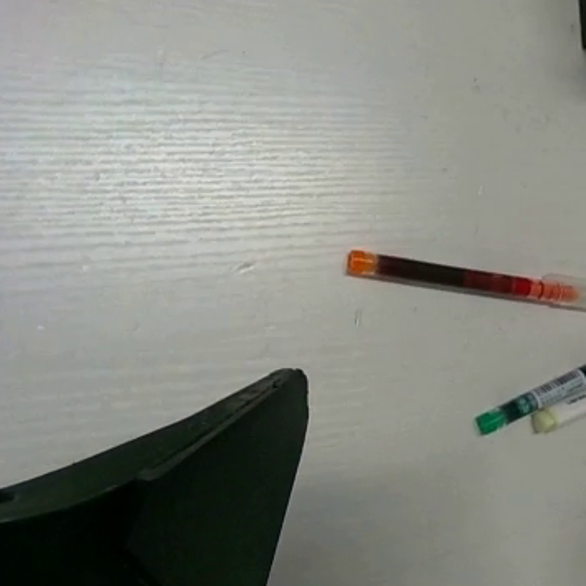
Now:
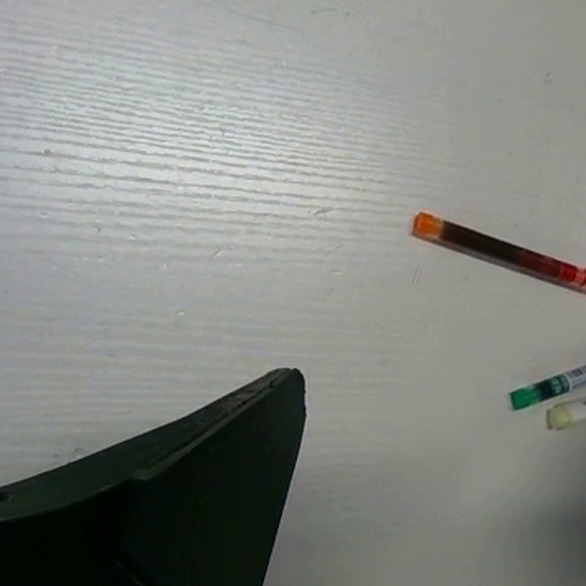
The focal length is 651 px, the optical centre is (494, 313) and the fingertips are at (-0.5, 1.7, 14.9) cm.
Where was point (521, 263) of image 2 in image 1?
[468, 285]
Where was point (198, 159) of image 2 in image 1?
[101, 233]
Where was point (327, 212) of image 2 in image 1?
[251, 265]
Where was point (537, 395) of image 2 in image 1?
[503, 417]
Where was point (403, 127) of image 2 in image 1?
[322, 163]
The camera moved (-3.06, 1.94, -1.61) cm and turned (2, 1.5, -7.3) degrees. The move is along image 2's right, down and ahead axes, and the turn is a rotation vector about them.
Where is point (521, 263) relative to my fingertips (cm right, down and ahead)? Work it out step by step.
Match in image 1: (468, 285)
Lens distortion: small
With the camera's turn undone = (468, 285) rotated by (-2, -1.5, 7.3) degrees = (453, 303)
Parallax in x = 453 - 521 = -68 px
Pixels from centre = 453 - 494 = -41 px
Depth = (focal length × move right - pixels from centre × move ahead) / parallax = (651 × (-3.06) - (-41) × (-1.61)) / (-68) = (-1992.06 - 66.01) / (-68) = -2058.07 / (-68) = 30.3 cm
Right of the camera = (x - centre x) × depth / focal length = (521 - 494) × 30.3 / 651 = 1.3 cm
Down from the camera = (y - centre y) × depth / focal length = (263 - 313) × 30.3 / 651 = -2.3 cm
Offset = (right, down, depth) - fingertips = (1.3, -2.3, 30.3) - (-0.5, 1.7, 14.9) = (1.8, -4.0, 15.4) cm
Is that point where the fingertips would close? no
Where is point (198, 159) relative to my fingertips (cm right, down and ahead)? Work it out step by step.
Match in image 1: (101, 233)
Lens distortion: small
With the camera's turn undone = (101, 233) rotated by (-2, -1.5, 7.3) degrees = (92, 204)
Parallax in x = 92 - 198 = -106 px
Pixels from centre = 92 - 494 = -402 px
Depth = (focal length × move right - pixels from centre × move ahead) / parallax = (651 × (-3.06) - (-402) × (-1.61)) / (-106) = (-1992.06 - 647.22) / (-106) = -2639.28 / (-106) = 24.9 cm
Right of the camera = (x - centre x) × depth / focal length = (198 - 494) × 24.9 / 651 = -11.3 cm
Down from the camera = (y - centre y) × depth / focal length = (159 - 313) × 24.9 / 651 = -5.9 cm
Offset = (right, down, depth) - fingertips = (-11.3, -5.9, 24.9) - (-0.5, 1.7, 14.9) = (-10.8, -7.6, 10.0) cm
Is that point where the fingertips would close? no
